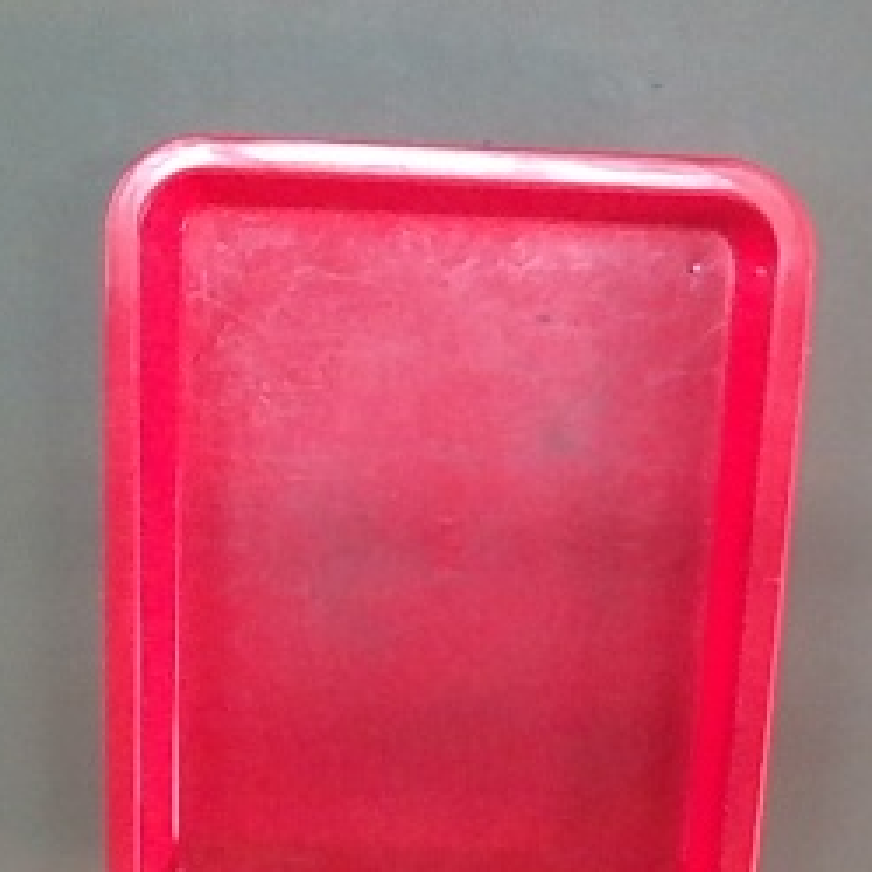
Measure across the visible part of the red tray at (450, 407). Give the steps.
Real size ~ 26.6 cm
Edge pixels: (106, 547), (781, 578)
Size in the image = sqrt((781 - 106)**2 + (578 - 547)**2) = 676 px
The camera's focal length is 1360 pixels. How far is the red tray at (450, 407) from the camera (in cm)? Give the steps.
Distance = focal length * real size / size in the image = 1360 * 26.6 / 676 = 53.5 cm
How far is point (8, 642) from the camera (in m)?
0.571
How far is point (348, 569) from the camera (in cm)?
55.9
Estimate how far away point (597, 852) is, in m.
0.581
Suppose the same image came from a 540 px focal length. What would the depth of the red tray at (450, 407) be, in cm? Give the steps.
Distance = focal length * real size / size in the image = 540 * 26.6 / 676 = 21.2 cm
